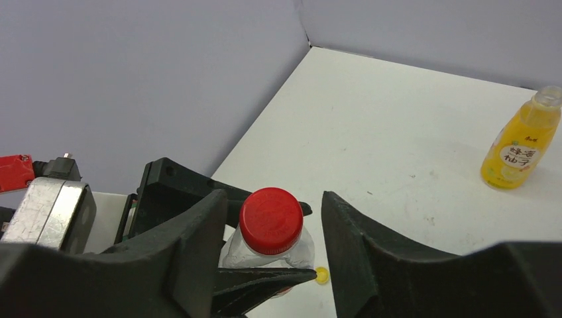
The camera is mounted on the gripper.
To swap the labelled bottle near <519, 146> and the red cap near <272, 211>, which way should someone at the camera slide the red cap near <272, 211>, right or left?
Right
With a left-right mirroring error, which side of the gripper would the labelled bottle near <519, 146> show up on in the camera image, right or left?
Left
To make the labelled bottle near <519, 146> as far from the camera as the red cap near <272, 211>, which way would the labelled bottle near <519, 146> need to move, toward the camera or away from the camera?
Toward the camera
